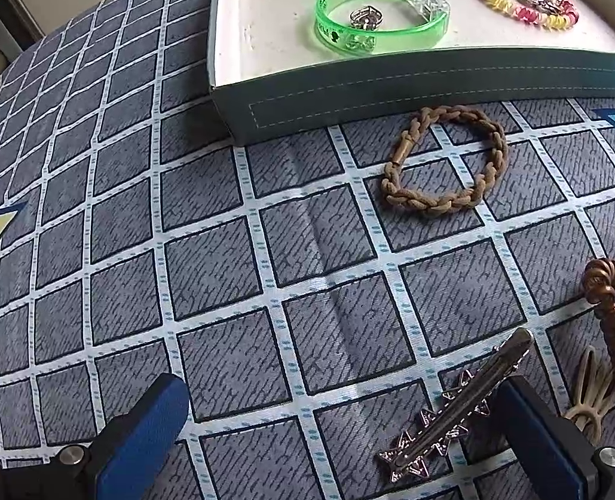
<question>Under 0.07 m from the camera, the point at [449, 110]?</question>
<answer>No.</answer>
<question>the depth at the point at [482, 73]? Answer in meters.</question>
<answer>Roughly 0.132 m.</answer>
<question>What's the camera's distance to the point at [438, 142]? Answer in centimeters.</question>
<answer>Roughly 14.6 cm.</answer>
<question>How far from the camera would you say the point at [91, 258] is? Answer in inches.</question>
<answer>Roughly 6.0 in.</answer>
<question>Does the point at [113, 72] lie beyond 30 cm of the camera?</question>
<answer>No.</answer>
